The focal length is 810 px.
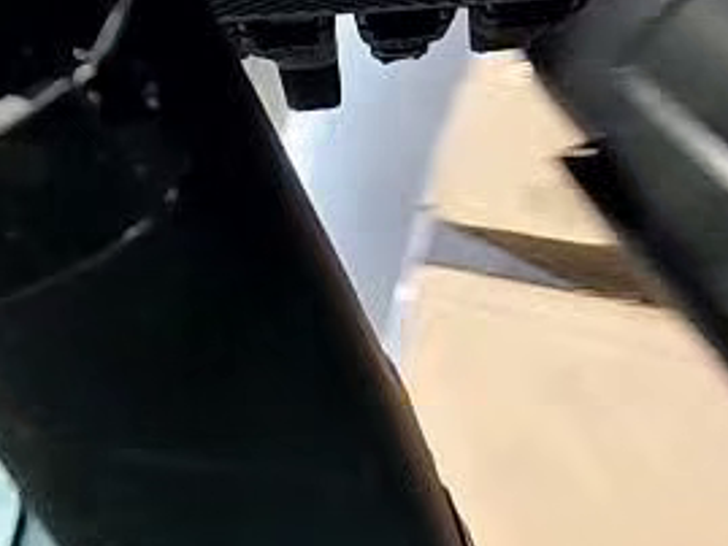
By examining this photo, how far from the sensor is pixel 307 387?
0.237 feet

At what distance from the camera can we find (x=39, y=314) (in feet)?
0.206

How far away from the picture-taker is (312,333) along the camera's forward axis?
0.235 feet

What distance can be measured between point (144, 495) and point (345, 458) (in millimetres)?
18

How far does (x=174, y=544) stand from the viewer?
7.4 centimetres

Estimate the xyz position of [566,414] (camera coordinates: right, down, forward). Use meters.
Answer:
(0.074, 0.052, 0.311)

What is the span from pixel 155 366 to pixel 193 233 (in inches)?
0.46

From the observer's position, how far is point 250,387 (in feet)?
0.229

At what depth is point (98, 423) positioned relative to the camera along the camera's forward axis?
6.7 centimetres

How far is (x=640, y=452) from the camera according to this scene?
28.1 centimetres

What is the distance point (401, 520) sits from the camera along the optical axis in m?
0.081

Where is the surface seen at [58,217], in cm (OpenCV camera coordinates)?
(-2.3, -0.4, 6.0)

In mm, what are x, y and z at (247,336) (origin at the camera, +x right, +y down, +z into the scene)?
(-10, 5, 69)

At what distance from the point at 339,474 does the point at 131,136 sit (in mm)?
36

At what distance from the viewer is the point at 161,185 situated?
61mm

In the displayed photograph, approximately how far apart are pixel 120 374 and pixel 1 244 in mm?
14
